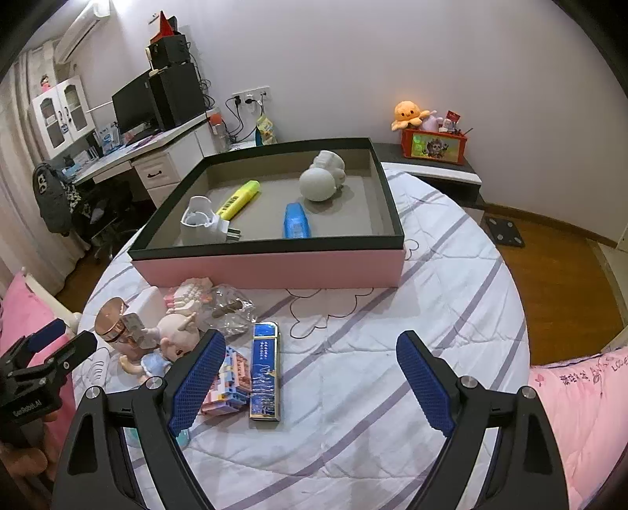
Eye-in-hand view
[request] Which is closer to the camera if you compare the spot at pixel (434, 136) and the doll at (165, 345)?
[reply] The doll at (165, 345).
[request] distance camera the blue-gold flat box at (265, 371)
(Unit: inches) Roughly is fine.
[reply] 6 inches.
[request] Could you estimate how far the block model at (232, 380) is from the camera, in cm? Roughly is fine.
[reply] 14 centimetres.
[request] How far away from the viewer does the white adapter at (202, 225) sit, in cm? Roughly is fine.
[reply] 24 centimetres.
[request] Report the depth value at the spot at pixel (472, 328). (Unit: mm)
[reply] 167 millimetres.
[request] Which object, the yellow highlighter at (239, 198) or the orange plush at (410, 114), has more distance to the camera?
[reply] The orange plush.
